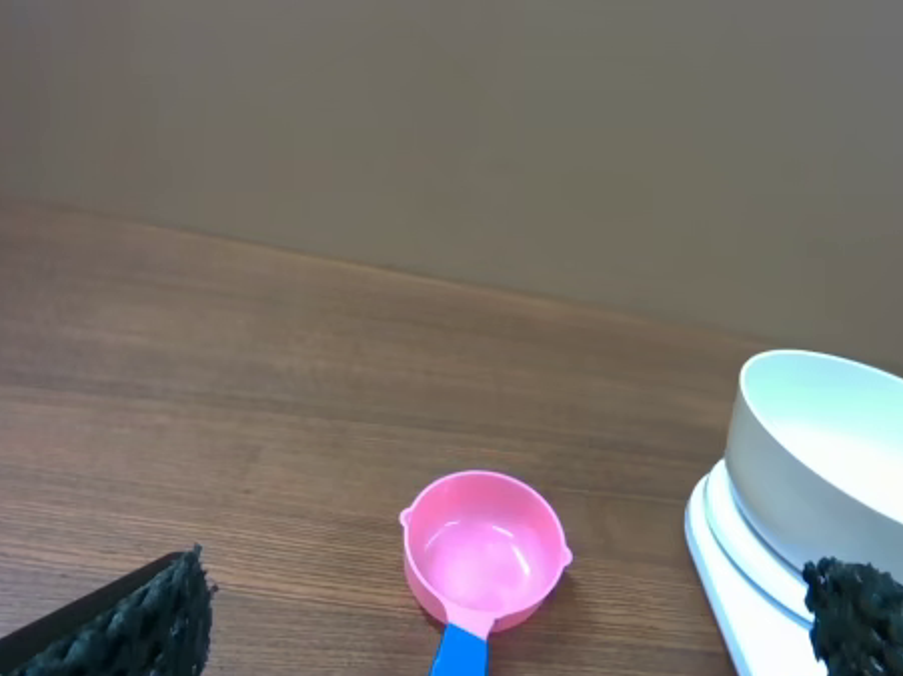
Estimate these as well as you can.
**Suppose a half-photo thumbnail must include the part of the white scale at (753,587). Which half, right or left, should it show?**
right

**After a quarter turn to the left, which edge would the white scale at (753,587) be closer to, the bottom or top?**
top

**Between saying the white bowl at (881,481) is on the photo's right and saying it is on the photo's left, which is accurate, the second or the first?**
the first

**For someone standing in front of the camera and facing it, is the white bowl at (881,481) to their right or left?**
left

